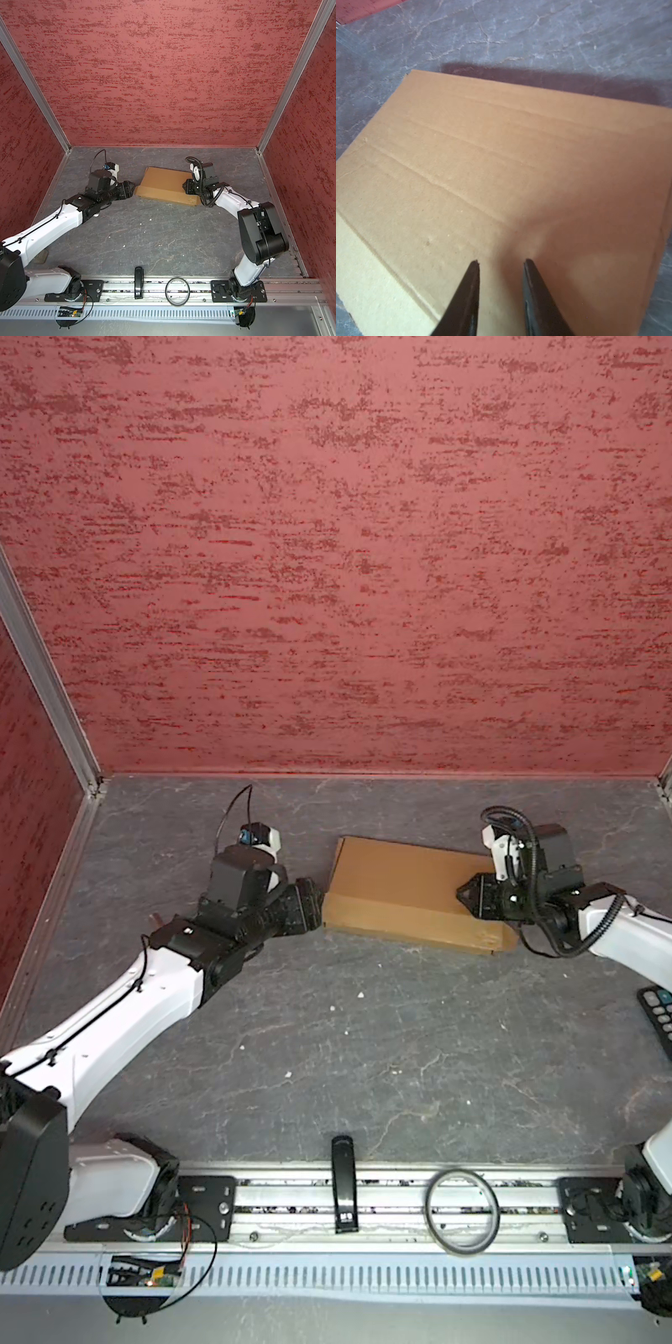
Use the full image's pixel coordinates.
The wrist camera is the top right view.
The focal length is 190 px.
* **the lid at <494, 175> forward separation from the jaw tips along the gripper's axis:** 1.9in.
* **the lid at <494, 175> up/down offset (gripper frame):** Up: 1.0in.
